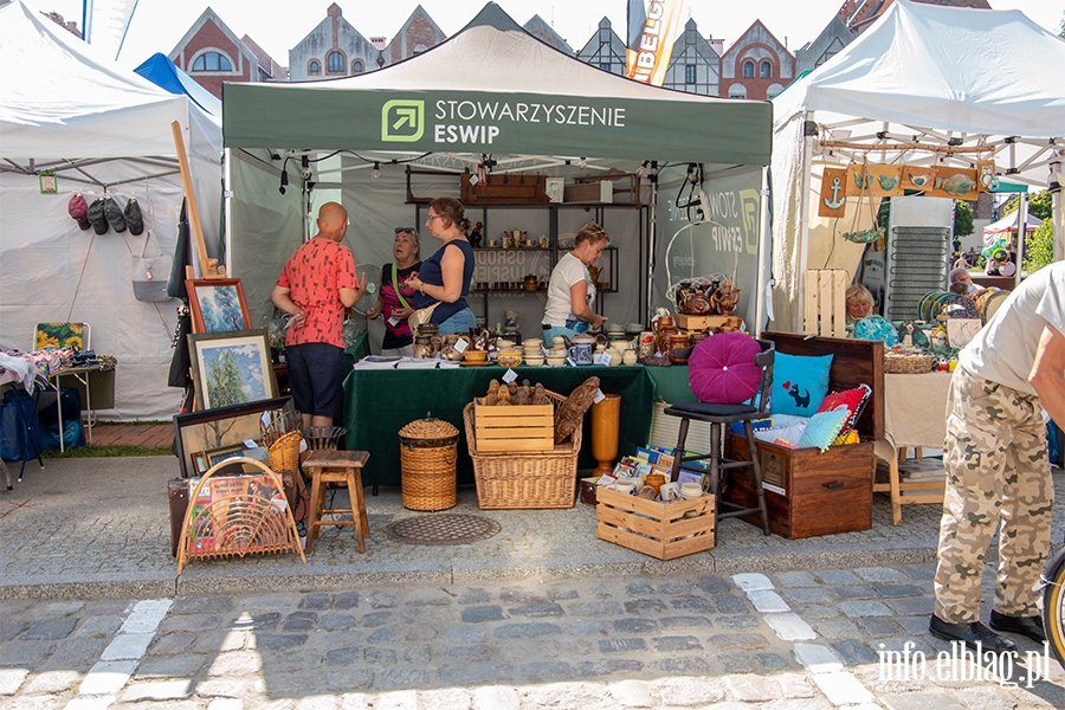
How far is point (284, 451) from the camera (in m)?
4.453
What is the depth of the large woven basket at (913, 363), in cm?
492.2
